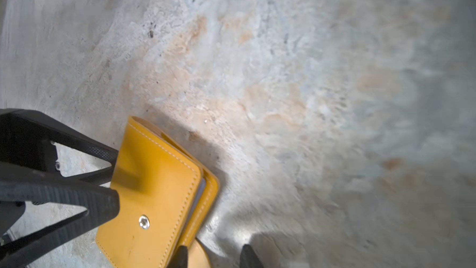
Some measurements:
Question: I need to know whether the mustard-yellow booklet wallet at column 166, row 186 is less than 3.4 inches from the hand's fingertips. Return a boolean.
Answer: true

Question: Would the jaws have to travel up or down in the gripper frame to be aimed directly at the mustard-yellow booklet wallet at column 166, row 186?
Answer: up

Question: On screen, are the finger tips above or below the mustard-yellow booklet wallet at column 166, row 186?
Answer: below

